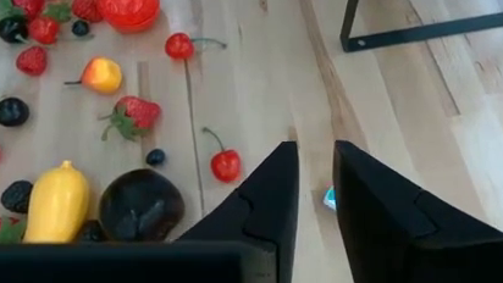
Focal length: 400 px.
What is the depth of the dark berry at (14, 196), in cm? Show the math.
True size ≈ 2.3 cm
Edge pixels: (12, 212), (18, 180)
Size in pixels = sqrt((18 - 12)^2 + (212 - 180)^2) = 33 px
Distance = focal length * true size / size in pixels = 400 * 2.3 / 33 = 27.9 cm
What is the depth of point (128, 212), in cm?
26.1
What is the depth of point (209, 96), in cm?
35.1
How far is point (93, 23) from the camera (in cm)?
38.3
